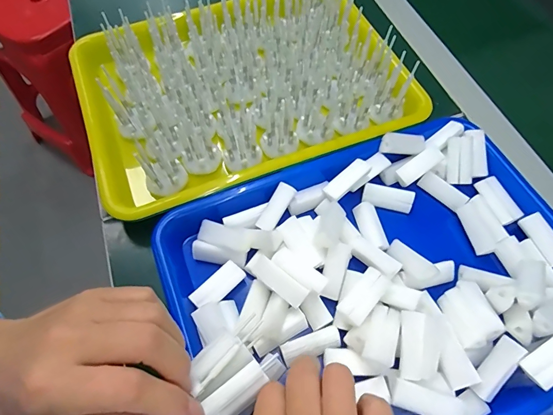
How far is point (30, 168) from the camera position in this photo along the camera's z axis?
1182mm

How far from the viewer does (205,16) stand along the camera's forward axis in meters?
0.400

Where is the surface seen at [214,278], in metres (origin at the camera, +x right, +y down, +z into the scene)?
(-0.051, 0.059, 0.303)

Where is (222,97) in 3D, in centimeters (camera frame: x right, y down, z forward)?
(-5.8, -11.8, 39.8)

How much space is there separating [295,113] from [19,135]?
112.2 cm

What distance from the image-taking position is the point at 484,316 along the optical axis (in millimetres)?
277

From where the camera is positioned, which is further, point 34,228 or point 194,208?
point 34,228

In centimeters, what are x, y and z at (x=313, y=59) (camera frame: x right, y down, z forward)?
(4.2, -16.7, 41.7)

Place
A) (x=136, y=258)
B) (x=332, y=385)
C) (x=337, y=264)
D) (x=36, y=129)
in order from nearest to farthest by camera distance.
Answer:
1. (x=332, y=385)
2. (x=337, y=264)
3. (x=136, y=258)
4. (x=36, y=129)

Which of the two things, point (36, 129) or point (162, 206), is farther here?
point (36, 129)

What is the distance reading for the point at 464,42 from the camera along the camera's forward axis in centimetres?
141.7

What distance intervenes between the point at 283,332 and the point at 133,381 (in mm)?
126

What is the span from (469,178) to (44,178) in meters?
1.269

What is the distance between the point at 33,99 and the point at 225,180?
3.664ft

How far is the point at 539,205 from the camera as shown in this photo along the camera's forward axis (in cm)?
32.5

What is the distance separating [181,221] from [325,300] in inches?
5.51

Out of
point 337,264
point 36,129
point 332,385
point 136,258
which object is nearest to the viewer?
point 332,385

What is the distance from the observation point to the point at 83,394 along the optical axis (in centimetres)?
17.8

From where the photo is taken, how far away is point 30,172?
1.187 m

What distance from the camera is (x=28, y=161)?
1.175 metres

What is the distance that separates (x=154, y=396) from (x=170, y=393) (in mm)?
11

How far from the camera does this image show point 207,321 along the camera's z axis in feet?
0.906
